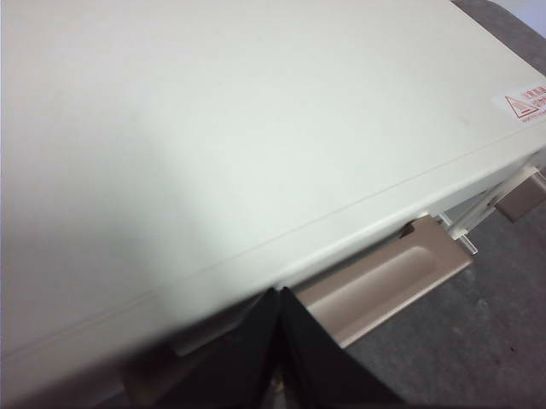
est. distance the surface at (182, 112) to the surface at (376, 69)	10.4 cm
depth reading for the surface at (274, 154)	15.2 cm
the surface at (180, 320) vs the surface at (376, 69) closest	The surface at (180, 320)
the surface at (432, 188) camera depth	15.8 cm
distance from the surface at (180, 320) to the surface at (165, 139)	7.0 cm
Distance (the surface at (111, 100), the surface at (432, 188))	13.3 cm
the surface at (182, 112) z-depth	15.6 cm
